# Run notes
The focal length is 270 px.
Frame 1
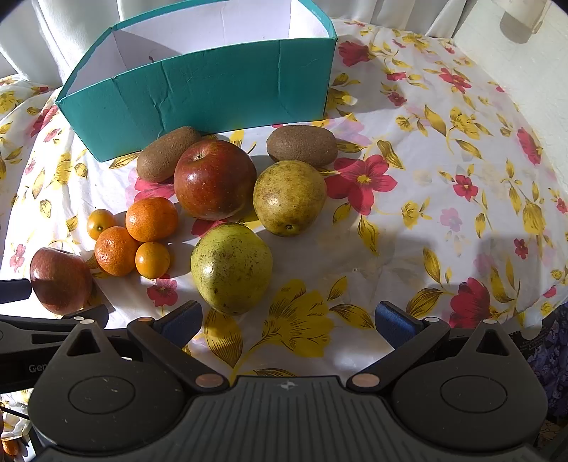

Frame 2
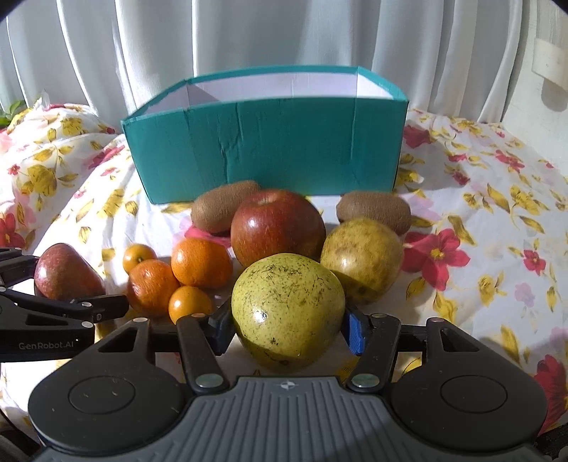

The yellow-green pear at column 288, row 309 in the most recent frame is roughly 5 centimeters across.
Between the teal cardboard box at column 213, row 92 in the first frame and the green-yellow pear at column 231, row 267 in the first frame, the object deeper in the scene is the teal cardboard box.
